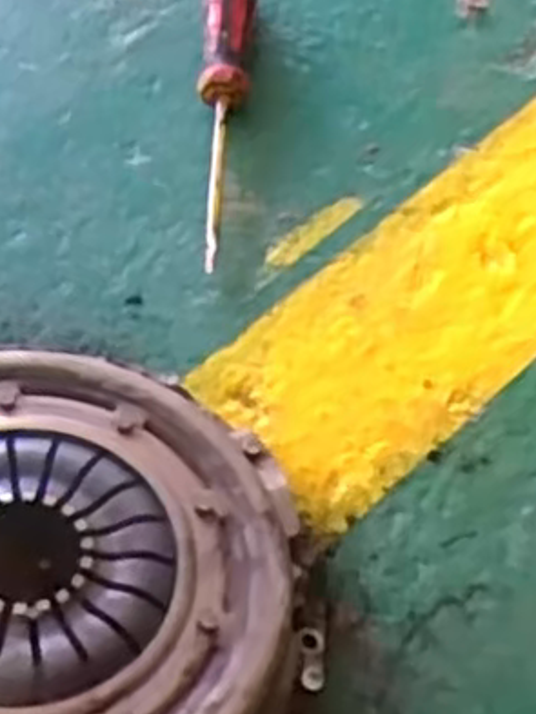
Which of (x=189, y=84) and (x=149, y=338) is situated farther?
(x=189, y=84)

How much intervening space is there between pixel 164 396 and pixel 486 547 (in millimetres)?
170

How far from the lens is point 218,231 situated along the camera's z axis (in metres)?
0.632

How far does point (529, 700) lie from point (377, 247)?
242 mm

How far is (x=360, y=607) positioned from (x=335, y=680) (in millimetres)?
35

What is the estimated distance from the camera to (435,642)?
546 millimetres

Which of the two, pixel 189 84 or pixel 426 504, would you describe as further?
pixel 189 84

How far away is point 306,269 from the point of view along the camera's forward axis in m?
0.632

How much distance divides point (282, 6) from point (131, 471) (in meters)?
0.334

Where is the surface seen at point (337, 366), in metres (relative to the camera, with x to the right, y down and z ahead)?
(0.036, 0.004, 0.606)

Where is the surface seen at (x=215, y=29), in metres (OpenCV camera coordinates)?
(-0.031, -0.192, 0.664)

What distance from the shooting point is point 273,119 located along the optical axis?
2.208ft

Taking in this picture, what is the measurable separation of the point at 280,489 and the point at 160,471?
0.057 m

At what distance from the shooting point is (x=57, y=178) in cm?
66.0

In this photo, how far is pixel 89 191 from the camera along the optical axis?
2.150ft

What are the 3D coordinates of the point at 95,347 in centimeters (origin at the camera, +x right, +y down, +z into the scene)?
(-9.1, -0.5, 61.1)

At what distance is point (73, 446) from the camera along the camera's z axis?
0.534 meters

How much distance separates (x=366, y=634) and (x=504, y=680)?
6.4cm

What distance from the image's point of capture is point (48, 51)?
0.698 meters

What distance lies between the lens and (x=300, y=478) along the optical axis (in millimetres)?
579
